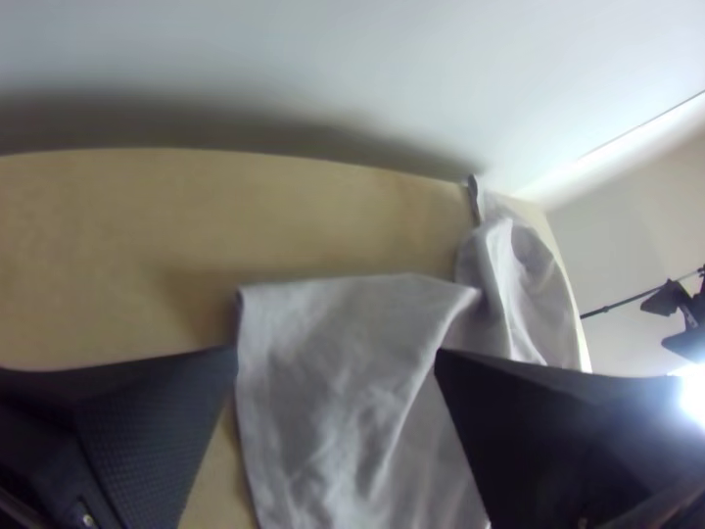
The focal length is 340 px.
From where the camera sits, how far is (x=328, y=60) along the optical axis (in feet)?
0.93

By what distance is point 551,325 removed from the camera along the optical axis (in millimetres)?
412

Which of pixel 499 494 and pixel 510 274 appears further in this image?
pixel 510 274

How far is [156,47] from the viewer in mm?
191

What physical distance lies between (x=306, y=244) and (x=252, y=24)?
0.611 feet

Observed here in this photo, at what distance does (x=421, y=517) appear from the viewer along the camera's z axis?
0.620 ft

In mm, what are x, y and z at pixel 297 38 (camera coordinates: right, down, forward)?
(-45, -197, 244)

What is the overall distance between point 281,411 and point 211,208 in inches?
4.56

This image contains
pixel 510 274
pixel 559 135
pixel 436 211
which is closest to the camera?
pixel 436 211

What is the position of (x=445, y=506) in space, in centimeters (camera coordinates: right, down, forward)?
(7.4, 18.6, 20.5)

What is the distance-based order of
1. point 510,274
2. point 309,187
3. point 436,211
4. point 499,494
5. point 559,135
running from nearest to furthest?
point 499,494 → point 309,187 → point 436,211 → point 510,274 → point 559,135

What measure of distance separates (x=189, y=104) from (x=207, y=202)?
0.17m

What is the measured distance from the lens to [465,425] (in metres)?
0.08

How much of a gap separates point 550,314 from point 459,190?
0.719 ft

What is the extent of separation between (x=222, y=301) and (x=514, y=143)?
2.186 ft

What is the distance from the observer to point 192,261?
6.18 inches

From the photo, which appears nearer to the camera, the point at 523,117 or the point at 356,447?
the point at 356,447

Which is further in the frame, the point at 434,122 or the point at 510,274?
the point at 434,122

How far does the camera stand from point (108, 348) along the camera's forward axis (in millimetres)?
115

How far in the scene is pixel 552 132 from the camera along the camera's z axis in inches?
23.57

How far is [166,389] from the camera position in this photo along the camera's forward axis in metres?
0.06

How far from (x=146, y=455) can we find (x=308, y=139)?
41.0 cm

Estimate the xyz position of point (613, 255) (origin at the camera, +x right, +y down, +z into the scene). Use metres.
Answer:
(1.249, -0.051, 1.260)
